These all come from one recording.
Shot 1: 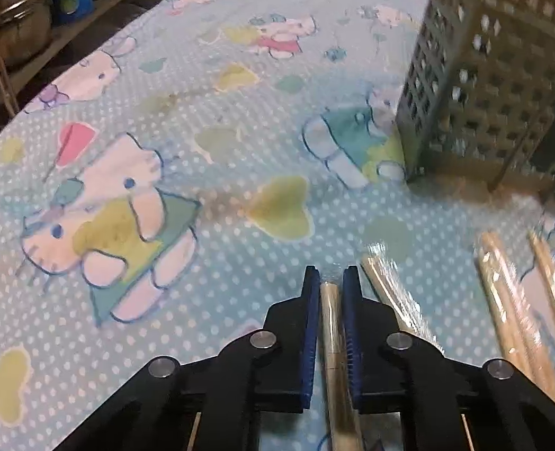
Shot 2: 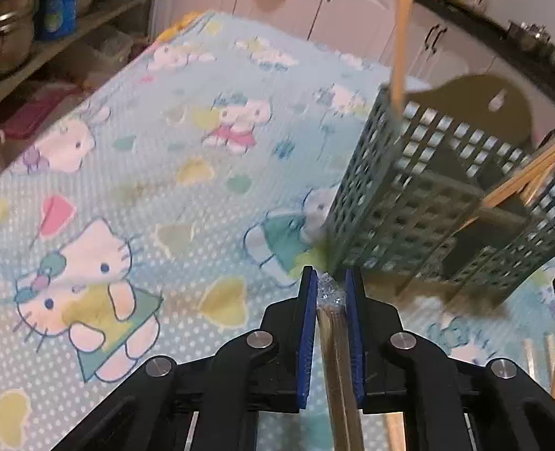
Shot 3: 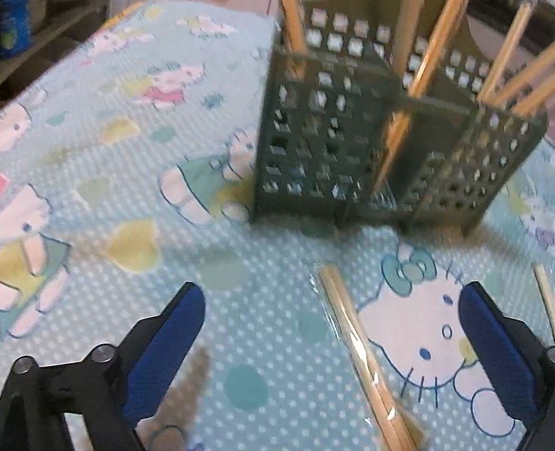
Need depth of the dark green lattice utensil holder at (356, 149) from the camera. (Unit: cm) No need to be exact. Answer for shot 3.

approx. 17cm

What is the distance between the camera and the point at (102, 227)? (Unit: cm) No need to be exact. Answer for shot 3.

approx. 18cm

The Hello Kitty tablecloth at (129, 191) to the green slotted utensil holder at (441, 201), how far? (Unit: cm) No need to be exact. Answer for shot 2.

approx. 22cm

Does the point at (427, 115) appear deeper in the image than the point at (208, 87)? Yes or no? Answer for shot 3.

no

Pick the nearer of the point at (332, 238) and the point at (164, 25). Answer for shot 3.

the point at (332, 238)

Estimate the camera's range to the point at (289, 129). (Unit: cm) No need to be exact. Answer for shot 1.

approx. 19cm

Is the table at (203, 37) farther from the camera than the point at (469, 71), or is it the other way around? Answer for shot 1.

the table at (203, 37)

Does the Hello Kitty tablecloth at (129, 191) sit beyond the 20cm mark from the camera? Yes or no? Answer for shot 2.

yes

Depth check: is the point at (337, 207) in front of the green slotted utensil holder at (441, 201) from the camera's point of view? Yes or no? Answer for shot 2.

no

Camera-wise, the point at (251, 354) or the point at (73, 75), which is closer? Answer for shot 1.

the point at (251, 354)

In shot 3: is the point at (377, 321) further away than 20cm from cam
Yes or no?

no

